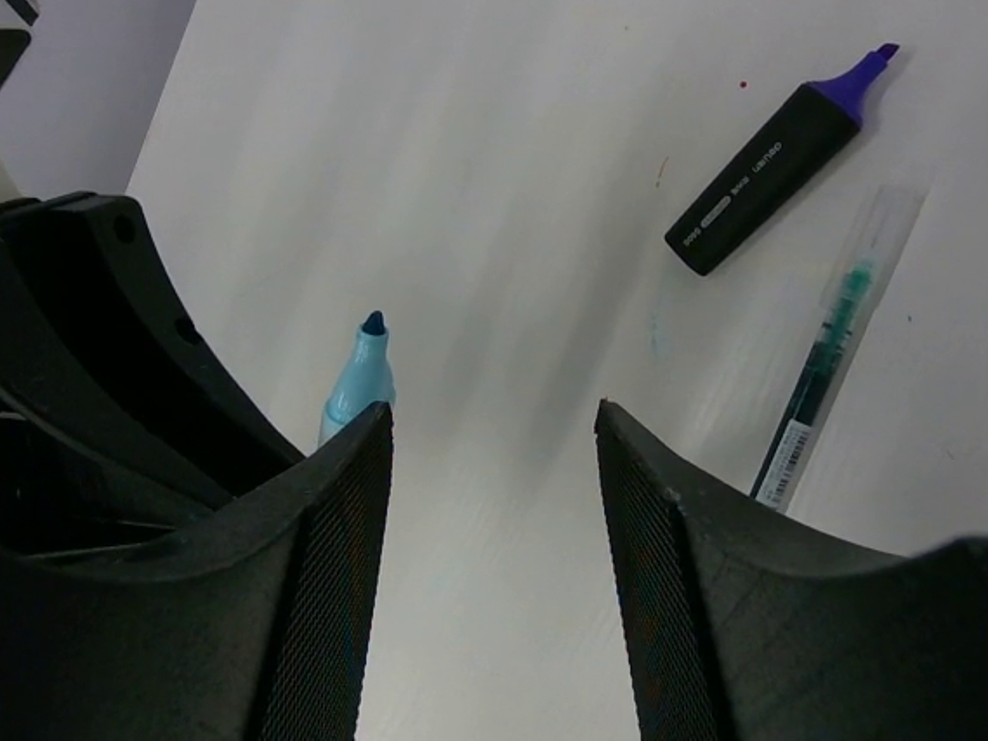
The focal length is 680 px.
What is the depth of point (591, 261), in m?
0.296
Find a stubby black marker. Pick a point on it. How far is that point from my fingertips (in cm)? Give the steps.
Where the fingertips would meet: pixel (493, 421), depth ≈ 14.9 cm
Stubby black marker: pixel (815, 124), depth ≈ 23.2 cm
Ahead = object depth − fingertip depth = 23.2 − 14.9 = 8.3 cm
Right of the fingertips ≈ 11.0 cm
Down from the fingertips ≈ -9.0 cm
Distance = √(ahead² + right² + down²) = √(8.3² + 11.0² + (-9.0)²) = 16.5 cm
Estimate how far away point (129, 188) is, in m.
0.621
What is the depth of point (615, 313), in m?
0.284
